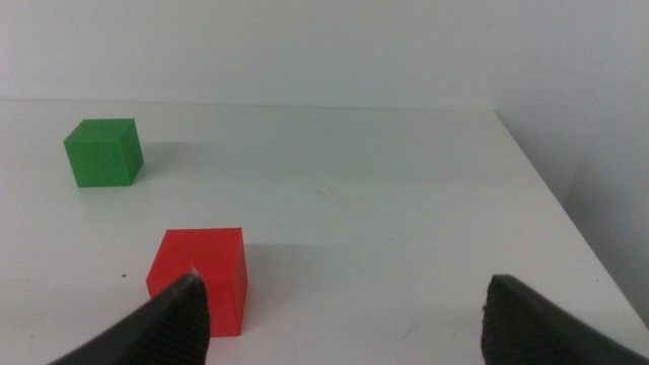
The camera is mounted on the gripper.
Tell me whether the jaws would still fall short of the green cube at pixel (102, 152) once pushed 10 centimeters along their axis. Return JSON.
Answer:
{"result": true}
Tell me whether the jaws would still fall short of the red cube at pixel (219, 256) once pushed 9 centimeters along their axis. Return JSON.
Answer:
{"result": true}
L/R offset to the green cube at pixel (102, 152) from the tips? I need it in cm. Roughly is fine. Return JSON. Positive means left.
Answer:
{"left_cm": 21}
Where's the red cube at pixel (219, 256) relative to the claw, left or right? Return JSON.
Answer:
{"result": "left"}
